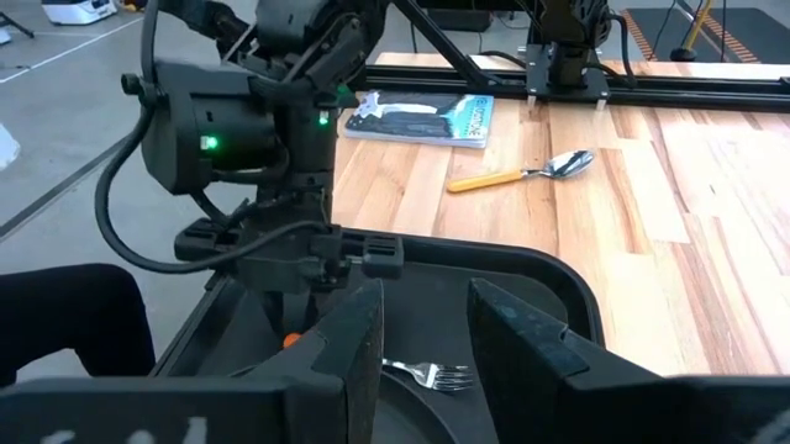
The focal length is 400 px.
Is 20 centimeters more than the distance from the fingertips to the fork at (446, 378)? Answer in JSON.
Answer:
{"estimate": false}
